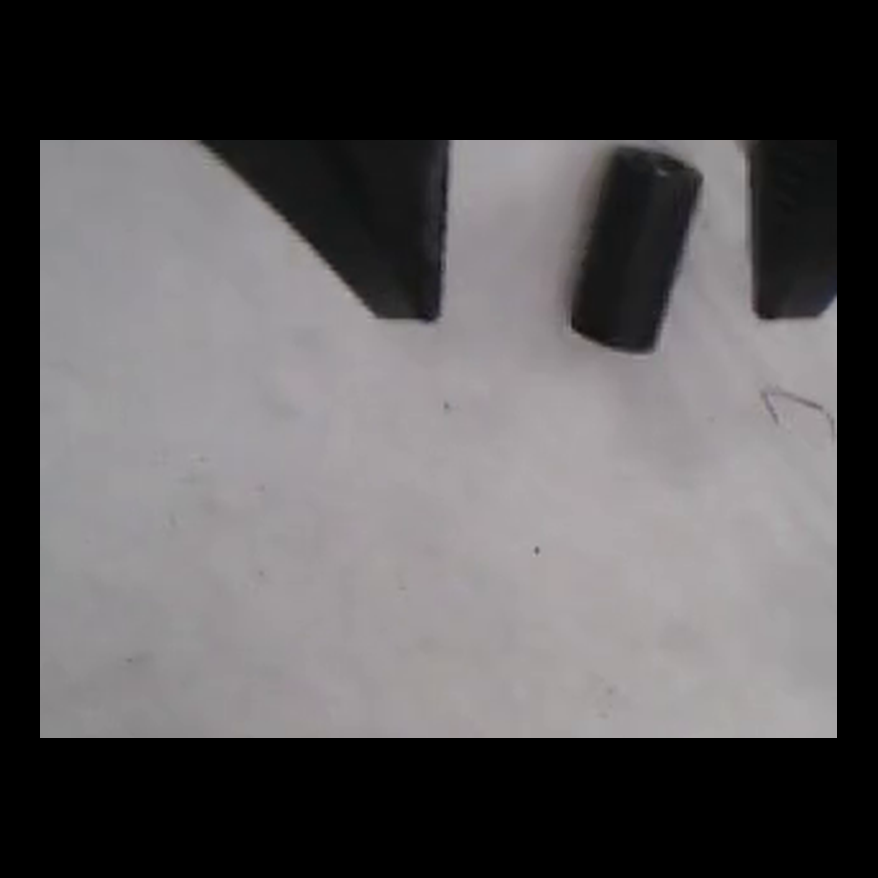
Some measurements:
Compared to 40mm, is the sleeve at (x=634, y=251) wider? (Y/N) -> N
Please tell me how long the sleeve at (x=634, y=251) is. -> 37mm
